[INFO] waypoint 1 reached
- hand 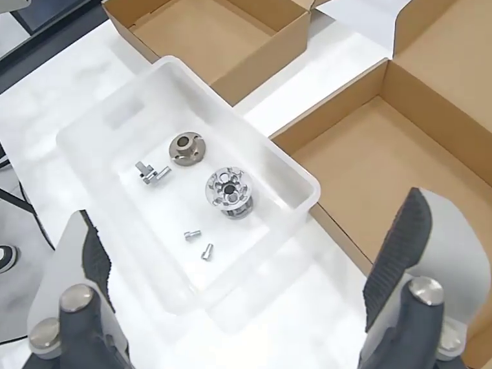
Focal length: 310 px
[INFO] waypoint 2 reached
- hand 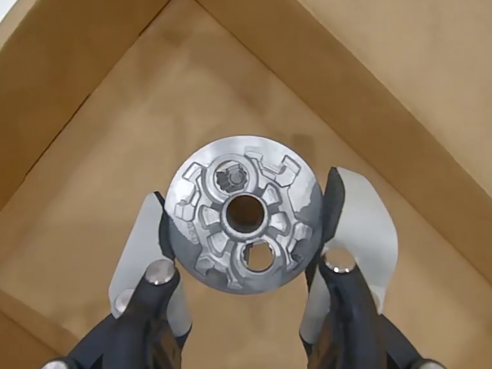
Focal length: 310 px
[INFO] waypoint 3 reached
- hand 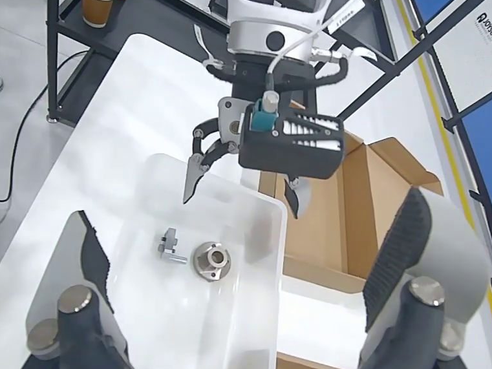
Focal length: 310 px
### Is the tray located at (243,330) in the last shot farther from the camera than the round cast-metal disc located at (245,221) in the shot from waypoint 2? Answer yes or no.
Yes.

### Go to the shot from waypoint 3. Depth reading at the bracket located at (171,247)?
15.9in.

